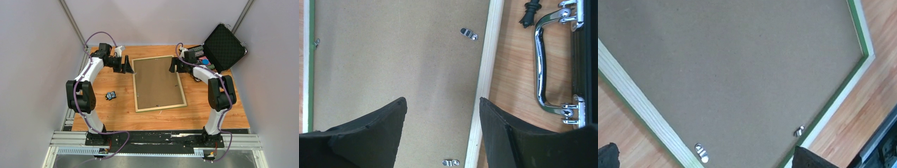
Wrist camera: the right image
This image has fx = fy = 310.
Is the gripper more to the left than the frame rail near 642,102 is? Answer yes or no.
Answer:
no
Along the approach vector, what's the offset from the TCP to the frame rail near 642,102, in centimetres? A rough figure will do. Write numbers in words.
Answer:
nine centimetres
